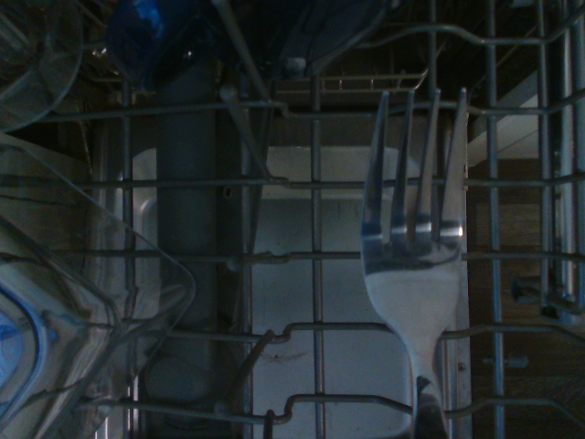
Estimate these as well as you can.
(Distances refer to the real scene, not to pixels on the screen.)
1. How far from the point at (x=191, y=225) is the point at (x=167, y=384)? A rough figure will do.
about 3 in
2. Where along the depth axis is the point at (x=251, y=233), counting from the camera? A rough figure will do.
about 9 in
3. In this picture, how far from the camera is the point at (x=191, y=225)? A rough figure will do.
about 10 in
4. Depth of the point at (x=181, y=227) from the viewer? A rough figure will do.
about 10 in
